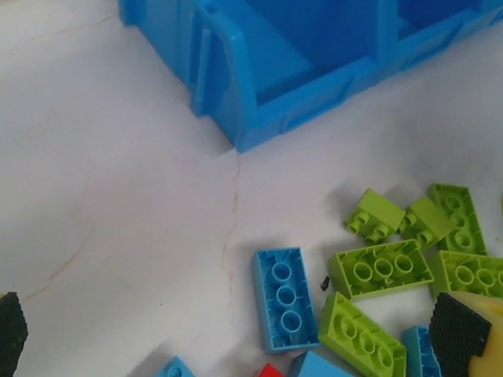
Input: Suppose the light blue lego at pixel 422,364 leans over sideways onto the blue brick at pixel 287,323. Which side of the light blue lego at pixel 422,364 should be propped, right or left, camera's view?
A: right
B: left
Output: B: left
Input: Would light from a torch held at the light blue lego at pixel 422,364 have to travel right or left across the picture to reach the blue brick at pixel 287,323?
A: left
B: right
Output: A: left
